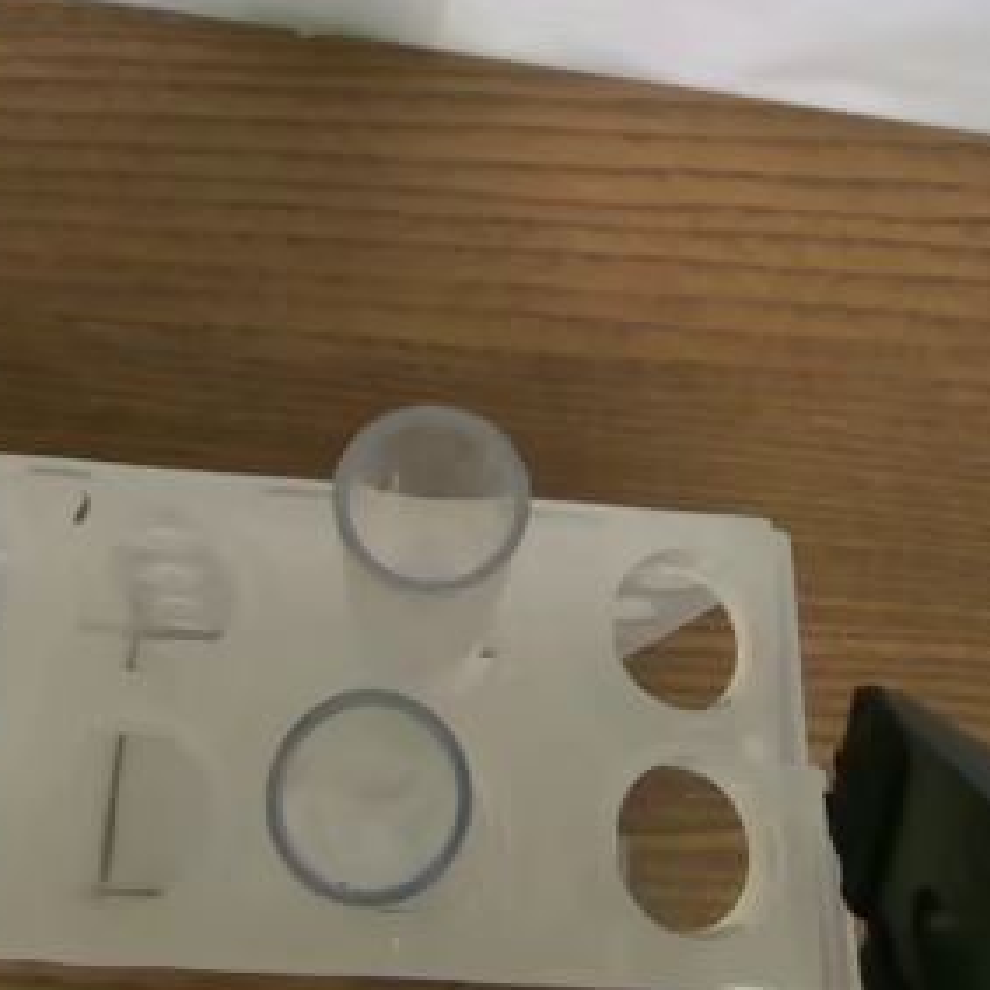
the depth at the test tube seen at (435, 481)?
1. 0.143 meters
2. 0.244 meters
1.
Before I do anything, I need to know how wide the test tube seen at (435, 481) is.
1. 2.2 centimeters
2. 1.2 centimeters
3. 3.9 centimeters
1.
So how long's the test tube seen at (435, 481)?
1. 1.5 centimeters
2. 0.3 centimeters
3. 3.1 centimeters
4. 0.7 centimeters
3.
